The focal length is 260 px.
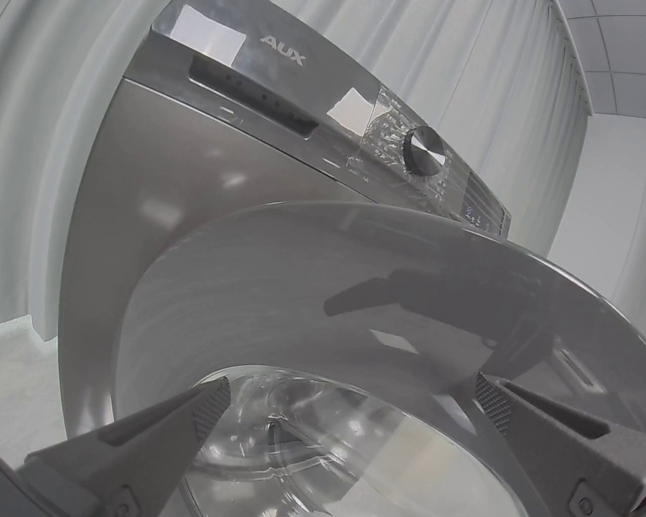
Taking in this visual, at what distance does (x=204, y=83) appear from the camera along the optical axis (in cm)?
18.3

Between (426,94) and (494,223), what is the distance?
0.749 metres

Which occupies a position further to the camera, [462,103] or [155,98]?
[462,103]

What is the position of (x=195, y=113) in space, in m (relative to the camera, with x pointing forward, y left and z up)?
(0.189, 0.107, 0.118)

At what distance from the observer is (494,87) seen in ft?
3.245

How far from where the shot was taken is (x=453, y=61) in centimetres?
85.4

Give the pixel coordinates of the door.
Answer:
(348, 286)

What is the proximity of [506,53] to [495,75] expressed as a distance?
0.195 meters

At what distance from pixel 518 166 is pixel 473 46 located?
764 millimetres

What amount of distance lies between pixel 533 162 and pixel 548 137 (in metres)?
0.302

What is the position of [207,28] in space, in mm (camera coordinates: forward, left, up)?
(160, 97, 183)

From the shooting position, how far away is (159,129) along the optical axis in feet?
0.601

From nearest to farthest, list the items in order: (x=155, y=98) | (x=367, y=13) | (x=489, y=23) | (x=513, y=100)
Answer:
1. (x=155, y=98)
2. (x=367, y=13)
3. (x=489, y=23)
4. (x=513, y=100)

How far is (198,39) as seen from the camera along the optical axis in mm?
159

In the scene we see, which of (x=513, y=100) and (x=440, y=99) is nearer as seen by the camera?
(x=440, y=99)

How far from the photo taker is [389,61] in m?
0.760

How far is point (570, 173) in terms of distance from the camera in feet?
5.373

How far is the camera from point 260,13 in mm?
175
